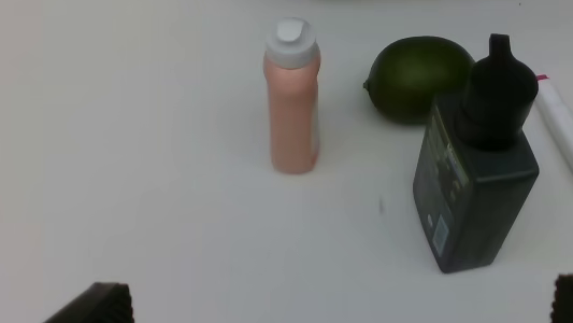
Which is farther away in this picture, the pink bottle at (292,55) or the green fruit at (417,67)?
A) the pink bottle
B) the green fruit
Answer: B
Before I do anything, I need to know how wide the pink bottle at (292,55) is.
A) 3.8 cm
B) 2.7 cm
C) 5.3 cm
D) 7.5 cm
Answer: B
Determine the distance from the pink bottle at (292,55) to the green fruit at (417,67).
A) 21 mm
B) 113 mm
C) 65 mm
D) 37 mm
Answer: B
